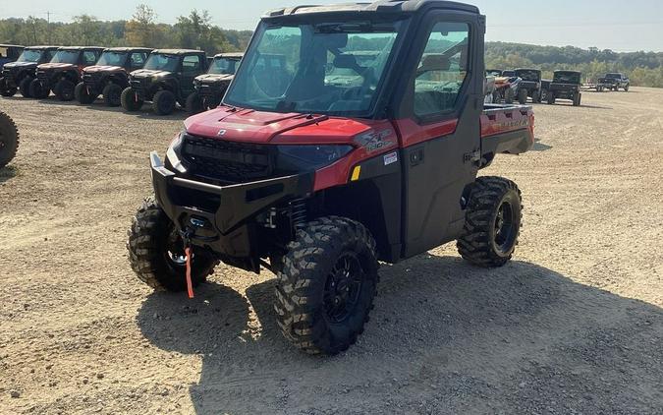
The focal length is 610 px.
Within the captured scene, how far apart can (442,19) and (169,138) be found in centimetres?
1062

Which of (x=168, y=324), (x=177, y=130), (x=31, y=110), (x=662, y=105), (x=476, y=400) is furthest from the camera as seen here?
(x=662, y=105)

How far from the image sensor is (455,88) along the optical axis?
4797 millimetres

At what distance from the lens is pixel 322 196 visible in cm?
412

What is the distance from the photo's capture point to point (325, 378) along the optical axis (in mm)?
3807

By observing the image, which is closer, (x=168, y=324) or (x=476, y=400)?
(x=476, y=400)

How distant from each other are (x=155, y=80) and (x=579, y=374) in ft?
55.5

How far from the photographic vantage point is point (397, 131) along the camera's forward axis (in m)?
4.16

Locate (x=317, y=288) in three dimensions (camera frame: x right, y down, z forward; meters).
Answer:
(-0.08, 0.49, 3.69)

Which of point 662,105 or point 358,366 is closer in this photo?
point 358,366

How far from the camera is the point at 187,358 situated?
4027 millimetres

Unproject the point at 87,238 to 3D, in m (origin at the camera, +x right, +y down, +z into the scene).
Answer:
(-2.58, 0.33, 6.48)

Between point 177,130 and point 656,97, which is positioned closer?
point 177,130

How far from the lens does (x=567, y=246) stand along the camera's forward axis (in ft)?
21.4

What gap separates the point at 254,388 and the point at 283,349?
503mm

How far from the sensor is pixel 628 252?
641 centimetres

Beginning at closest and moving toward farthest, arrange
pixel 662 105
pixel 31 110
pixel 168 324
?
pixel 168 324, pixel 31 110, pixel 662 105

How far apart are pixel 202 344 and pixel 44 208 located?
14.5 ft

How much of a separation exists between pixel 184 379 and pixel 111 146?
9772 millimetres

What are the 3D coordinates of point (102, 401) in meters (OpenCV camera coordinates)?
(-1.32, 1.11, 3.51)

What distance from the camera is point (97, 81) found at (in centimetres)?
2064

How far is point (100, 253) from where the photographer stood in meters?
6.03

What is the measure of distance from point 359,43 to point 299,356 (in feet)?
7.25
